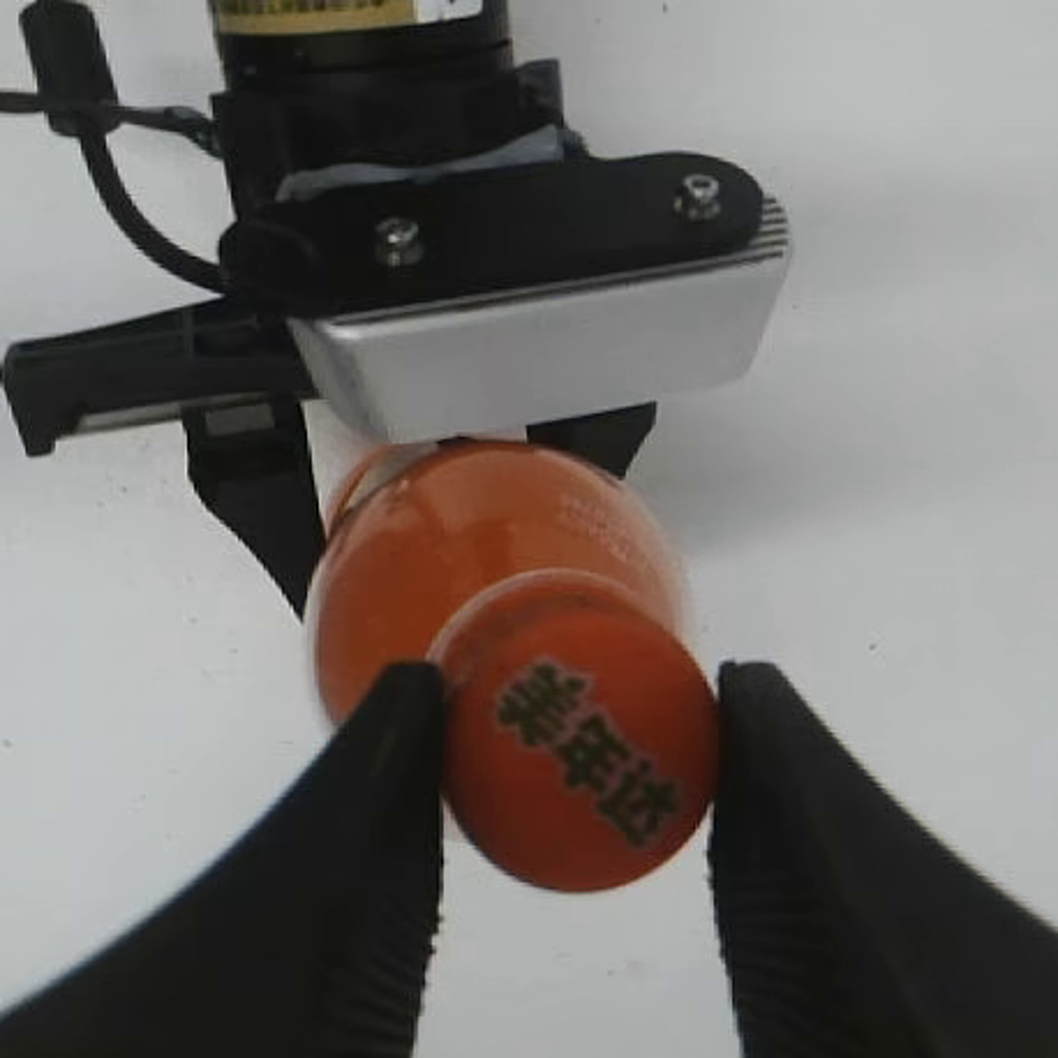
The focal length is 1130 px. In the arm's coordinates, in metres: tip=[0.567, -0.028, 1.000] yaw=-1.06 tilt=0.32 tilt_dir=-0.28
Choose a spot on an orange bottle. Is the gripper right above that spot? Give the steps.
Orange bottle: at (534, 544)
Where the gripper would land: (583, 751)
Offset right in the picture ≈ 0.005 m (as if seen from straight overhead; perspective puts the point's pixel left of the landing spot)
Offset up in the picture ≈ 0.012 m
Picture right, in the arm's axes = (cos(yaw), sin(yaw)) = (cos(-1.06), sin(-1.06)) = (0.489, -0.872)
Picture up, in the arm's axes = (-sin(yaw), cos(yaw)) = (0.872, 0.489)
Move = offset right · picture right + offset up · picture up = 0.005 · (0.489, -0.872) + 0.012 · (0.872, 0.489) = (0.013, 0.002) m
Target = tip + move = (0.567, -0.028) + (0.013, 0.002) = (0.580, -0.026) m
Length of the move = √(0.013² + 0.002²) = 0.013 m
Lined up (within 0.02 m)? 0.013 < 0.02, so yes
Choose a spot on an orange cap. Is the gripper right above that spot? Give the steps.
Orange cap: at (580, 740)
Where the gripper would land: (583, 751)
Offset right in the picture ≈ -0.002 m
Offset up in the picture ≈ 0.006 m
Picture right, in the arm's axes = (cos(yaw), sin(yaw)) = (cos(-1.06), sin(-1.06)) = (0.489, -0.872)
Picture up, in the arm's axes = (-sin(yaw), cos(yaw)) = (0.872, 0.489)
Move = offset right · picture right + offset up · picture up = -0.002 · (0.489, -0.872) + 0.006 · (0.872, 0.489) = (0.004, 0.005) m
Target = tip + move = (0.567, -0.028) + (0.004, 0.005) = (0.571, -0.023) m
Length of the move = √(0.004² + 0.005²) = 0.006 m
Lined up (within 0.02 m)? 0.006 < 0.02, so yes
